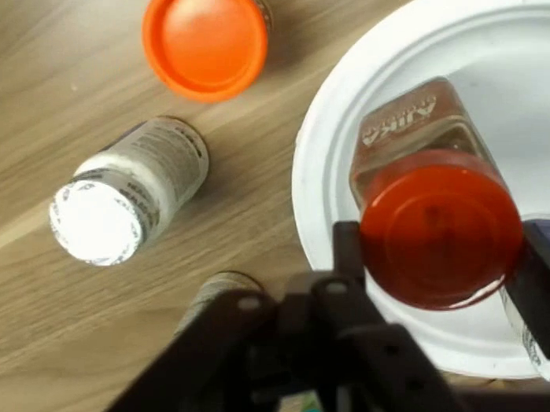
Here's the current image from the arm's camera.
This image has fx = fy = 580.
[request] Would you mind estimating how wide the red cap at (444,220) is?
[reply] Around 4.2cm.
[request] How far is the red cap at (444,220) from me, looking through this camera?
[reply] Around 15.0cm.
